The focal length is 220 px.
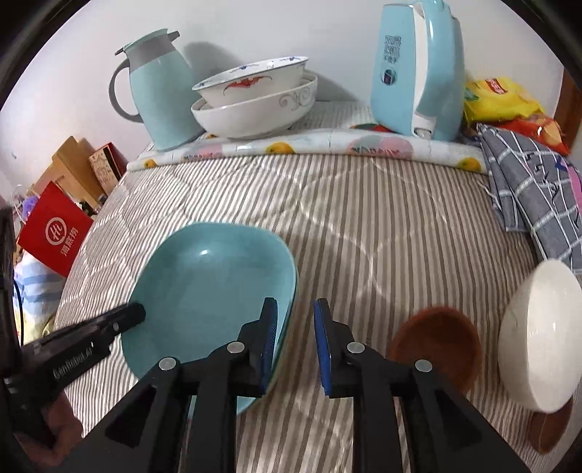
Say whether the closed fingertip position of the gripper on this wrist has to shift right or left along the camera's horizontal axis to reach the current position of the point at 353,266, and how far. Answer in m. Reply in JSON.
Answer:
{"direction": "right", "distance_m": 0.047}

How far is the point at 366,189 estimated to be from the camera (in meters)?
0.22

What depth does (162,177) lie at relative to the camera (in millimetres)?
311

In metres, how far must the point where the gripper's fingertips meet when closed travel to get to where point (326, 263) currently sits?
0.07

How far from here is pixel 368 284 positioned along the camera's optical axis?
0.563 feet

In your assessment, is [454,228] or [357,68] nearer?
[454,228]

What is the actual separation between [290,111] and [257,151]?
6.8 centimetres

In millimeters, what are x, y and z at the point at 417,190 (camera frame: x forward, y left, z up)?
(213, -134, 63)

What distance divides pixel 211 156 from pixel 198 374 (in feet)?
0.99

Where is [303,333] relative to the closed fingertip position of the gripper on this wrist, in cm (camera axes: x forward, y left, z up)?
(3.0, -0.6, -2.7)

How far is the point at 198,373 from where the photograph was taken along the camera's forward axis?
0.215ft

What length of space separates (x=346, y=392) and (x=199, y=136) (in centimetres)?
42.9

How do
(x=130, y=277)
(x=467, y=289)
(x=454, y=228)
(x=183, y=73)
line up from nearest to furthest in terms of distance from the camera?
(x=467, y=289), (x=454, y=228), (x=130, y=277), (x=183, y=73)

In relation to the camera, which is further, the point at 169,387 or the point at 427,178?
the point at 427,178

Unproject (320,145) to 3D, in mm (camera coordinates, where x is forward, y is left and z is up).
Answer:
(250, -31, 123)

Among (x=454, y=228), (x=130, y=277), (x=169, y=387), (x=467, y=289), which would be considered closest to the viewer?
(x=169, y=387)

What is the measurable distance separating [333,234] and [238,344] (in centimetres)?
14.4

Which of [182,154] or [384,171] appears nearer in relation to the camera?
[384,171]

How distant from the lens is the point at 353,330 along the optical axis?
0.15 metres

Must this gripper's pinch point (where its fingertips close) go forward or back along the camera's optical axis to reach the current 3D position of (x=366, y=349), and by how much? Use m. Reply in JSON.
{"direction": "back", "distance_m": 0.054}

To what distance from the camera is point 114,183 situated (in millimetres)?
582

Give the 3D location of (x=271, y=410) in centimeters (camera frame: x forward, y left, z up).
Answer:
(13.0, 1.7, -11.7)

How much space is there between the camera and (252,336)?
0.283 feet

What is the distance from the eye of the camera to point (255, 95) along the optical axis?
0.751 feet

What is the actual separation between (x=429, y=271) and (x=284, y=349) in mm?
134

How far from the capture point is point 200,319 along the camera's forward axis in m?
0.17

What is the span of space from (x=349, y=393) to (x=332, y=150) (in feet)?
0.82
